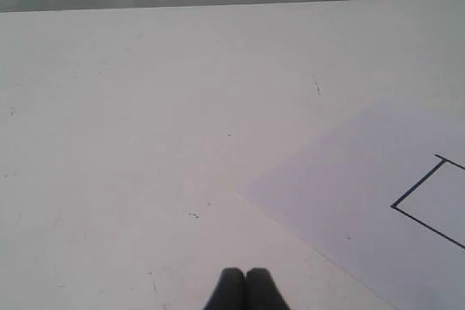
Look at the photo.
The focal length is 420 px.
claw tip to the square located at (x=459, y=210) distance - 259mm
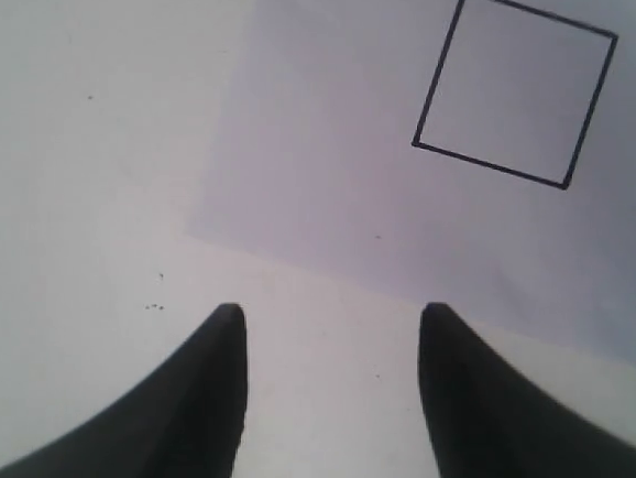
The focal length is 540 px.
claw tip to the drawn square distance - 201mm
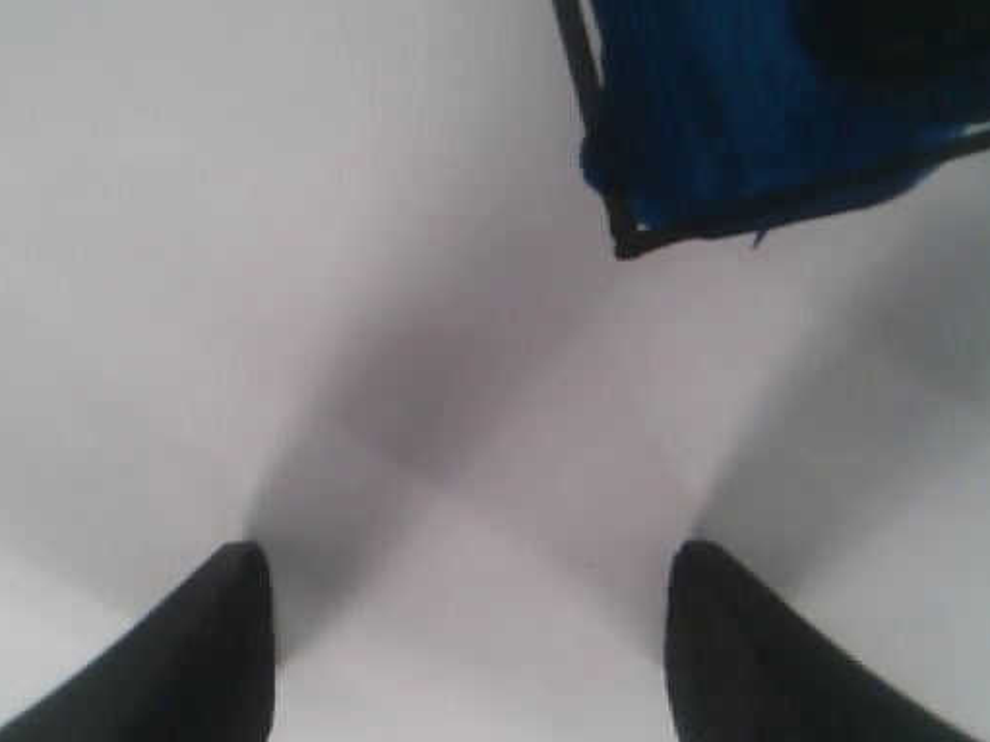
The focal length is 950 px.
claw tip to the drawn square located at (x=750, y=93) distance - 69mm
